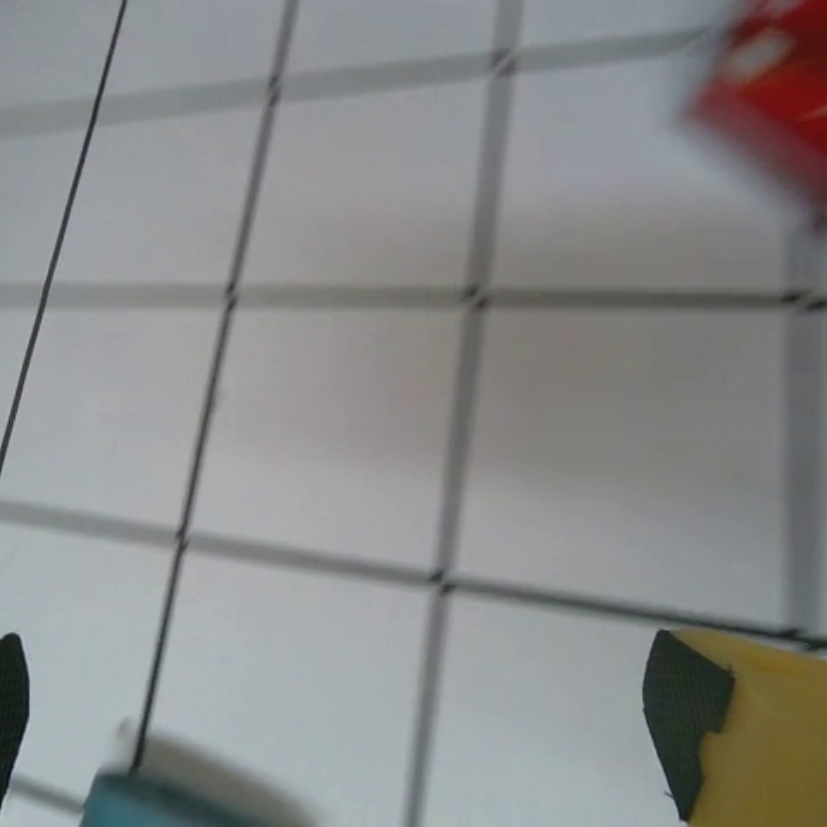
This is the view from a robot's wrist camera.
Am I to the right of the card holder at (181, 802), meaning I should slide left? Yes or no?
Yes.
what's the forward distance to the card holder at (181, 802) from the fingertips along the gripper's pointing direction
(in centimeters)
7.6 cm along the approach axis.
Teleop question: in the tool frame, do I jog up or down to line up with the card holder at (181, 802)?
Move the gripper down.
